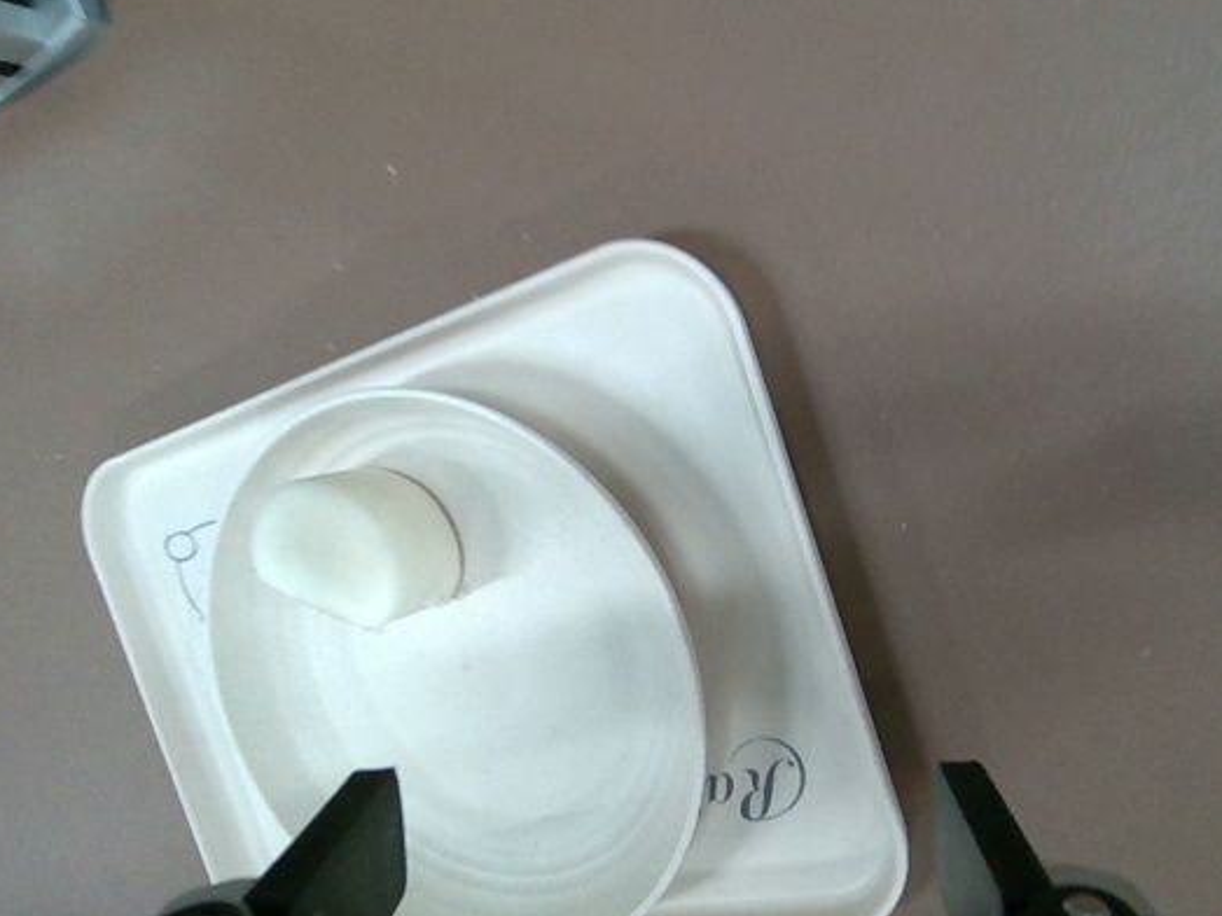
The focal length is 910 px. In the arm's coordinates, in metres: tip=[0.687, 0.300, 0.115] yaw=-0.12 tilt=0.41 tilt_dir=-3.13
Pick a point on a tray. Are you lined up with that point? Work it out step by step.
Tray: at (772, 566)
Where the gripper would land: (843, 591)
Offset right in the image ≈ -0.022 m
Offset up in the image ≈ 0.006 m
Image right, in the arm's axes = (cos(yaw), sin(yaw)) = (cos(-0.12), sin(-0.12)) = (0.993, -0.120)
Image up, in the arm's axes = (-sin(yaw), cos(yaw)) = (0.120, 0.993)
Move = offset right · image right + offset up · image up = -0.022 · (0.993, -0.120) + 0.006 · (0.120, 0.993) = (-0.021, 0.009) m
Goal = tip + move = (0.687, 0.300) + (-0.021, 0.009) = (0.666, 0.309) m
Distance to move = √((-0.021)² + 0.009²) = 0.023 m
Lined up (within 0.02 m)? 0.023 ≥ 0.02, so no
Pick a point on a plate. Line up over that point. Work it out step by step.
Plate: at (489, 704)
Where the gripper would land: (843, 591)
Offset right in the image ≈ -0.128 m
Offset up in the image ≈ -0.056 m
Image right, in the arm's axes = (cos(yaw), sin(yaw)) = (cos(-0.12), sin(-0.12)) = (0.993, -0.120)
Image up, in the arm's axes = (-sin(yaw), cos(yaw)) = (0.120, 0.993)
Move = offset right · image right + offset up · image up = -0.128 · (0.993, -0.120) + (-0.056) · (0.120, 0.993) = (-0.134, -0.040) m
Goal = tip + move = (0.687, 0.300) + (-0.134, -0.040) = (0.553, 0.260) m
Distance to move = √((-0.134)² + (-0.040)²) = 0.140 m
Lined up before moving (within 0.02 m)? 0.140 ≥ 0.02, so no
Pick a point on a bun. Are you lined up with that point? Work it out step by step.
Bun: at (356, 540)
Where the gripper would land: (843, 591)
Offset right in the image ≈ -0.152 m
Offset up in the image ≈ 0.010 m
Image right, in the arm's axes = (cos(yaw), sin(yaw)) = (cos(-0.12), sin(-0.12)) = (0.993, -0.120)
Image up, in the arm's axes = (-sin(yaw), cos(yaw)) = (0.120, 0.993)
Move = offset right · image right + offset up · image up = -0.152 · (0.993, -0.120) + 0.010 · (0.120, 0.993) = (-0.150, 0.028) m
Goal = tip + move = (0.687, 0.300) + (-0.150, 0.028) = (0.537, 0.328) m
Distance to move = √((-0.150)² + 0.028²) = 0.153 m
Lined up (within 0.02 m)? 0.153 ≥ 0.02, so no
